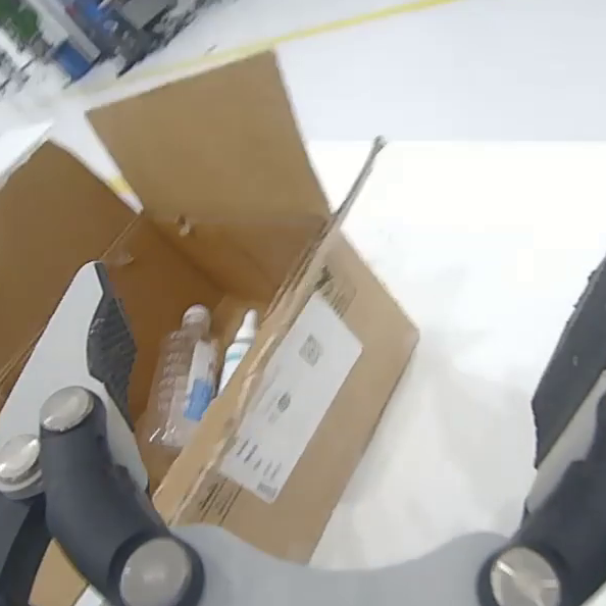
Could you tell me how long the white label at (313, 360) is in the real world?
Answer:
roughly 12.8 centimetres
Report the depth value at the white label at (313, 360).
Answer:
roughly 34.8 centimetres
